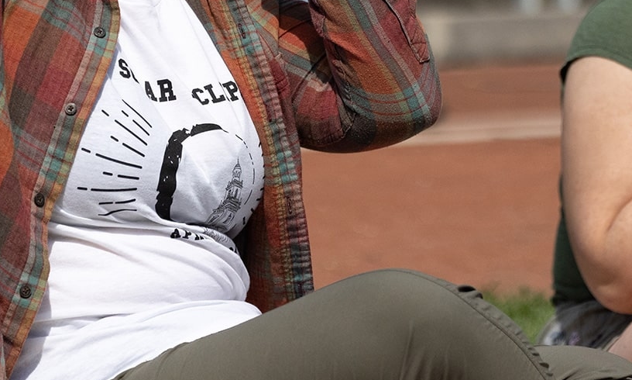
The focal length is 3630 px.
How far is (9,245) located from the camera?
5.05 metres

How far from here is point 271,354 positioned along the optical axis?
15.8ft

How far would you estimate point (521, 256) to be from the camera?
11685 mm

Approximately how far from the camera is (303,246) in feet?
18.9

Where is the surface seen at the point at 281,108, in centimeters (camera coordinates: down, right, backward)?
(-13, -5, -567)

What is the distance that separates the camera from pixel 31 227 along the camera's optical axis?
508cm

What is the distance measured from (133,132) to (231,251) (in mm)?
365

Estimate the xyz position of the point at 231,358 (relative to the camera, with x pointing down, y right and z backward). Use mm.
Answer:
(225, -113, -4867)

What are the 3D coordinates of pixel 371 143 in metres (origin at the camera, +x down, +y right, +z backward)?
(-0.08, 0.09, -5.88)

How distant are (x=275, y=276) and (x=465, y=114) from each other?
12384 millimetres

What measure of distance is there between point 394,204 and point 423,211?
10.6 inches

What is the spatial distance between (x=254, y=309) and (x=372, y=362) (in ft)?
2.35

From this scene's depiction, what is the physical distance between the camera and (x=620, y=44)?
6.77 meters

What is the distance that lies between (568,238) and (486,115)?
10.9 m

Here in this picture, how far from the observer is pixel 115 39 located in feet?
17.5

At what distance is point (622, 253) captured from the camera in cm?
645

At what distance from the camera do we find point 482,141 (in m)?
16.4

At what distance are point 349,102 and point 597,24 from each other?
48.2 inches
